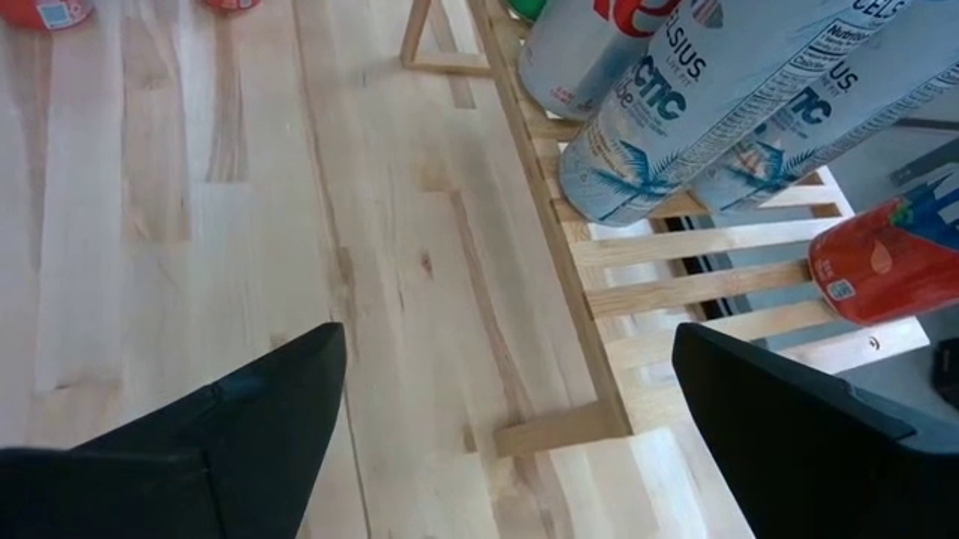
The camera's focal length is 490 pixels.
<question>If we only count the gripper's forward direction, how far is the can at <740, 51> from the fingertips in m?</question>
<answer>0.081 meters</answer>
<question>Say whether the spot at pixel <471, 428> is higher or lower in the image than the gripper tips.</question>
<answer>lower</answer>
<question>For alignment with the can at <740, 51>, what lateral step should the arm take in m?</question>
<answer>0.078 meters right</answer>
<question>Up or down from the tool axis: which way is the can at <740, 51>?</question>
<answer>up</answer>
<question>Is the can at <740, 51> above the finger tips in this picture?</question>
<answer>yes</answer>
